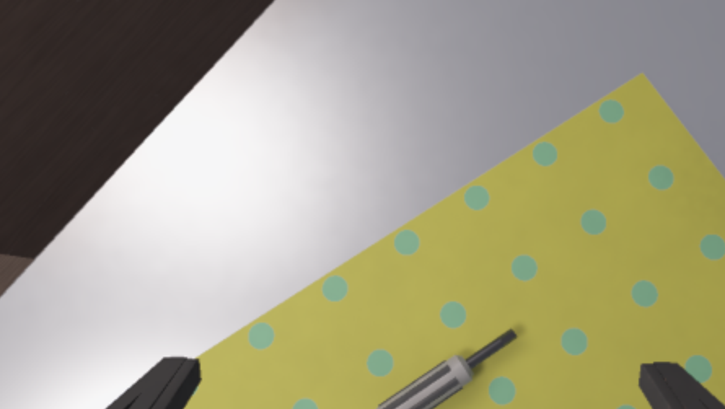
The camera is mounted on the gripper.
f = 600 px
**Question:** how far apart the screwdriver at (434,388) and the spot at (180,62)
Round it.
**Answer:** Approximately 0.65 m.

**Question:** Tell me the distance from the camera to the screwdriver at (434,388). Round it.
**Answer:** Approximately 0.36 m.

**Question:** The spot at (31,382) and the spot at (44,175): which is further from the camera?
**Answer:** The spot at (44,175).

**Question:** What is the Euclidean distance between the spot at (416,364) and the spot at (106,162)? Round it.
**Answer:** Approximately 0.64 m.

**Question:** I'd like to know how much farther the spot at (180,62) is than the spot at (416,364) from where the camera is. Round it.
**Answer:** Approximately 0.47 m.

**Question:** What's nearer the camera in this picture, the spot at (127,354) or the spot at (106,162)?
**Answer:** The spot at (127,354).

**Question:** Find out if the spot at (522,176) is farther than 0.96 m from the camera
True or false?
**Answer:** False.

